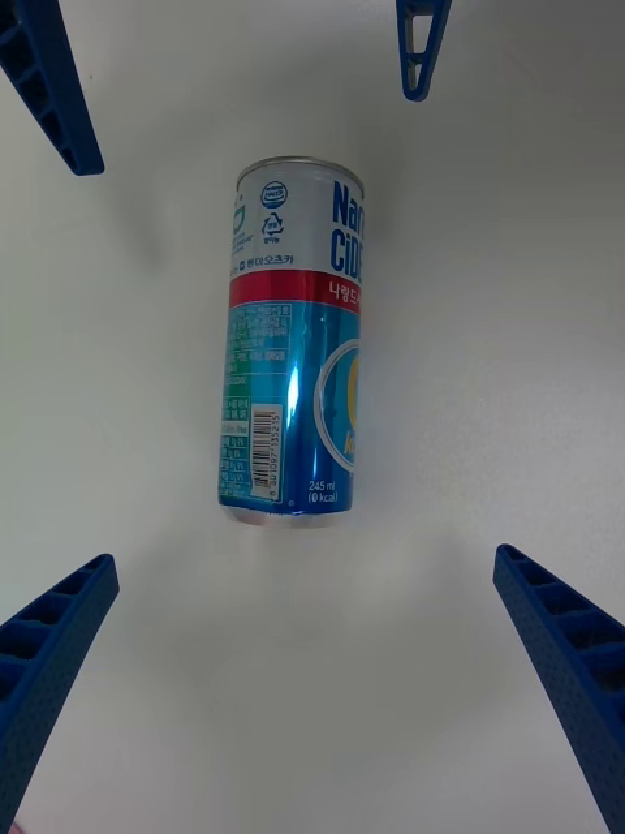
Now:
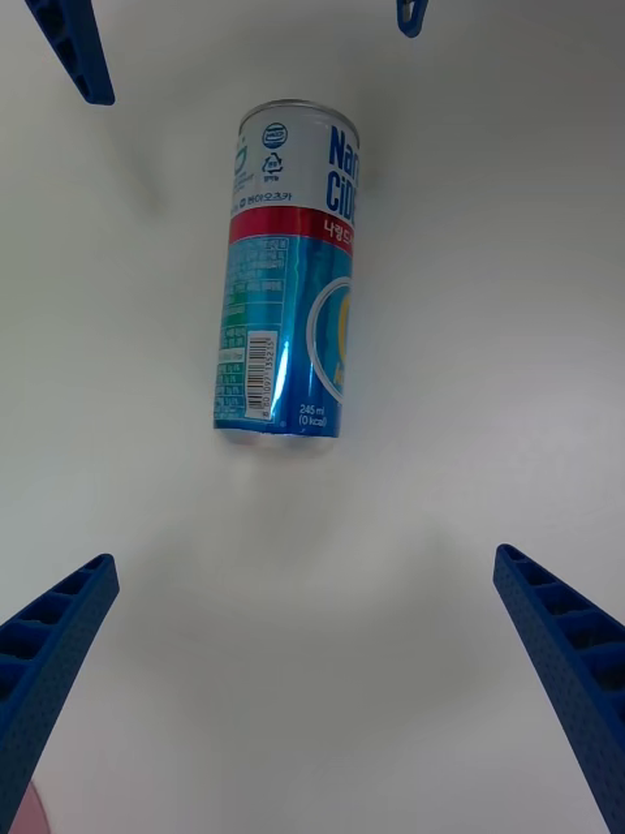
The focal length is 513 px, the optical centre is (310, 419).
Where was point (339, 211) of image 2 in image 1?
[344, 271]
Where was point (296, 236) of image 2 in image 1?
[299, 301]
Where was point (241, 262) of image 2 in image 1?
[242, 329]
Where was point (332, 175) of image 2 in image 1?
[336, 233]
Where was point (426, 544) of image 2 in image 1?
[447, 615]
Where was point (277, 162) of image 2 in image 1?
[278, 222]
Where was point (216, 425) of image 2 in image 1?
[221, 501]
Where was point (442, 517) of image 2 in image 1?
[463, 587]
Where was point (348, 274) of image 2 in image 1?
[356, 335]
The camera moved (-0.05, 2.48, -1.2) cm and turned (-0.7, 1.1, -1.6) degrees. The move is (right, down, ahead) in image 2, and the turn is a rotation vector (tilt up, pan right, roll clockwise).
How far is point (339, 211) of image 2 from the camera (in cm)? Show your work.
Same point in image 1: (344, 271)
Lens distortion: small
Corrected for the turn = (344, 271) rotated by (0.7, -1.1, 1.6) degrees = (338, 265)
Disparity in y = 265 - 211 = 54 px
Pixels from centre = 265 - 419 = -154 px
Depth = (focal length * move down - pixels from centre * move ahead) / disparity = (513 * 2.48 - (-154) * (-1.2)) / 54 = (1272.24 - 184.8) / 54 = 1087.44 / 54 = 20.1 cm
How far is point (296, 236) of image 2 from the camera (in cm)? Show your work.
Same point in image 1: (299, 301)
Lens distortion: small
Corrected for the turn = (299, 301) rotated by (0.7, -1.1, 1.6) degrees = (292, 294)
Disparity in y = 294 - 236 = 58 px
Pixels from centre = 294 - 419 = -125 px
Depth = (focal length * move down - pixels from centre * move ahead) / disparity = (513 * 2.48 - (-125) * (-1.2)) / 58 = (1272.24 - 150) / 58 = 1122.24 / 58 = 19.3 cm
